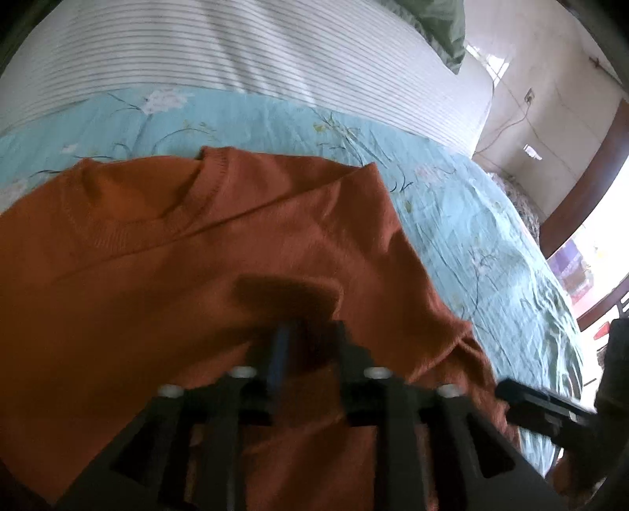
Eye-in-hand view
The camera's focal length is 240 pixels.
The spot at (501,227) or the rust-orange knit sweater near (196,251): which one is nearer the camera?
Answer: rust-orange knit sweater near (196,251)
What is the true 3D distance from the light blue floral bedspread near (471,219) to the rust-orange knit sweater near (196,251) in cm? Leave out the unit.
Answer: 36.9
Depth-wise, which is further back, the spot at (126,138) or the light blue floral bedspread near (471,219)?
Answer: light blue floral bedspread near (471,219)
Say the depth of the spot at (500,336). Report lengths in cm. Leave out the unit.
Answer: 20.6
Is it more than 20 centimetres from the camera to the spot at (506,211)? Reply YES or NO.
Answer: YES
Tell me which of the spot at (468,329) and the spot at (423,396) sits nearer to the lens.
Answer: spot at (423,396)
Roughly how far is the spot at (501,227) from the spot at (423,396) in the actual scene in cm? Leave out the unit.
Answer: 45.2
